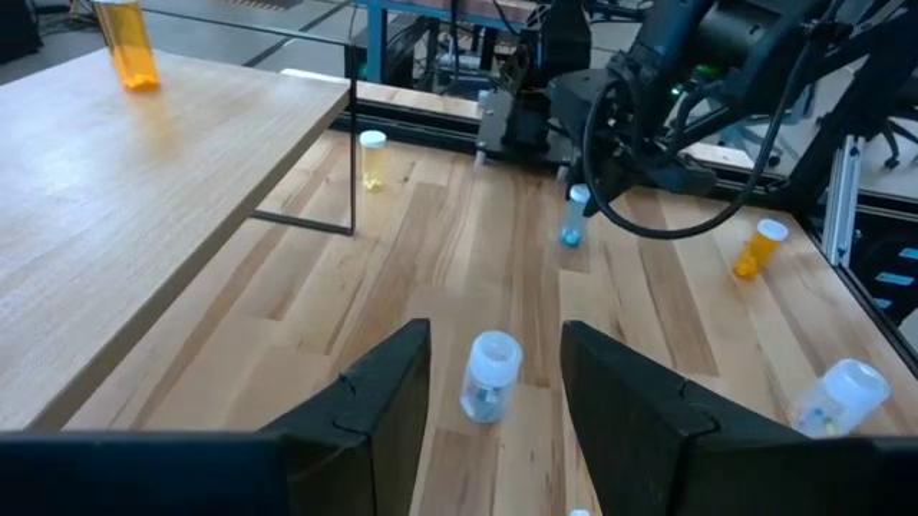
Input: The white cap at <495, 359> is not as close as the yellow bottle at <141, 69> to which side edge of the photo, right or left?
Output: left
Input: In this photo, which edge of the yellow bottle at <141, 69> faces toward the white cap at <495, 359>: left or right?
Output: right
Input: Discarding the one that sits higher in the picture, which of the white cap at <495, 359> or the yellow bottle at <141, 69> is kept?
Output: the white cap
